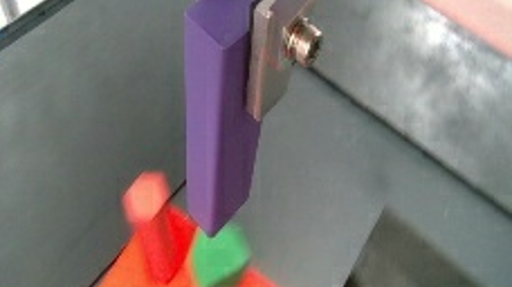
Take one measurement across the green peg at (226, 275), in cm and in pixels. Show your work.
Real size: about 4.0 cm
Opposite edges: (194, 284), (246, 270)
Size in pixels = sqrt((246 - 194)^2 + (284 - 270)^2) = 54 px
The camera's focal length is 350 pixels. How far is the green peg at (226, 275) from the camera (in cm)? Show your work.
Distance = focal length * real size / size in pixels = 350 * 4.0 / 54 = 25.9 cm
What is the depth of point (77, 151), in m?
0.39
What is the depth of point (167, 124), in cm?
44.6
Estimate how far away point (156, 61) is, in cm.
43.8
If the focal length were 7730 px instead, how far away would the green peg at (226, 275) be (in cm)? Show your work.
Distance = focal length * real size / size in pixels = 7730 * 4.0 / 54 = 572.6 cm
